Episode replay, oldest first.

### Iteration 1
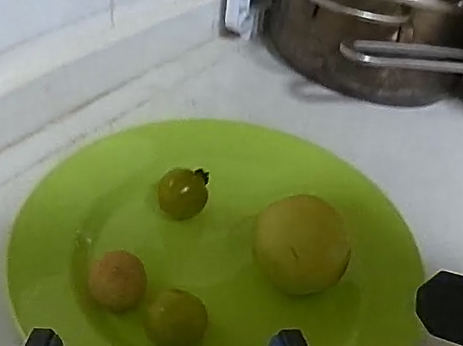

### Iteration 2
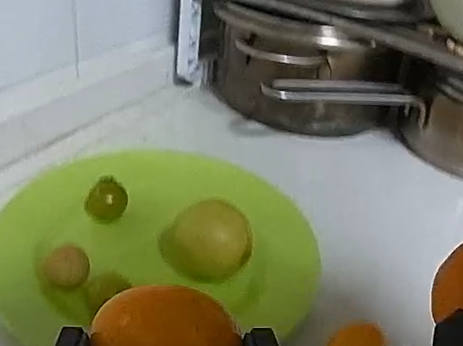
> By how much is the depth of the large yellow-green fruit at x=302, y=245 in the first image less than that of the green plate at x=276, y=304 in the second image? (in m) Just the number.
0.069
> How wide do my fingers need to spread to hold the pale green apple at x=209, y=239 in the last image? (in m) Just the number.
0.055
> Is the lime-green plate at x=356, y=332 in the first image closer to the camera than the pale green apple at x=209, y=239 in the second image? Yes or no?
yes
